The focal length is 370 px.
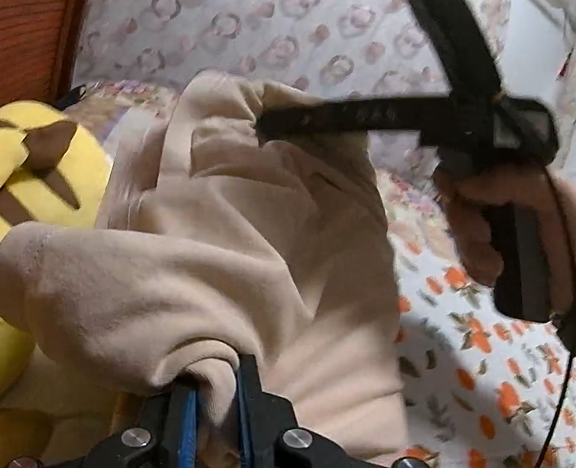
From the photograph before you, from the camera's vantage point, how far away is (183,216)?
138 mm

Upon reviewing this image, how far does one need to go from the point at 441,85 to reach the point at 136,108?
67.44 inches

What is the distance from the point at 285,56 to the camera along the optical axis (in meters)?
1.801

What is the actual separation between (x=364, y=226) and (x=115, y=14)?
77.98 inches

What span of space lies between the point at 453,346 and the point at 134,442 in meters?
0.257

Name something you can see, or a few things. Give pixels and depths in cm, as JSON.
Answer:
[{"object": "beige garment", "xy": [204, 258], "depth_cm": 11.7}, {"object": "bed", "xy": [499, 415], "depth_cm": 22.1}]

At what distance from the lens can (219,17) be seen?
1637mm

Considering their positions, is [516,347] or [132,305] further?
[516,347]

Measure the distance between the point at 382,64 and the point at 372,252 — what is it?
6.557 feet

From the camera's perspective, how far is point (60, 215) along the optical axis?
0.331 m

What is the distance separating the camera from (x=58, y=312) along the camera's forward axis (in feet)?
0.306

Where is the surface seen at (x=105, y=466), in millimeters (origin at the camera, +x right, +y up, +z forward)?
(-34, -45, 56)

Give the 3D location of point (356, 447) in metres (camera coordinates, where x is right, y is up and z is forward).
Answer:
(0.031, -0.083, 0.129)

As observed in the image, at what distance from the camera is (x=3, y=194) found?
0.896 ft

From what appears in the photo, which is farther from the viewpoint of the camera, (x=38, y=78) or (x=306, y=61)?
(x=306, y=61)

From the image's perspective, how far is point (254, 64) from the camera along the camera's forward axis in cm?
180.5

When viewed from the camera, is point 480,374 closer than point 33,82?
Yes

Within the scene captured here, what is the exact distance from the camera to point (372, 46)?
1.802m
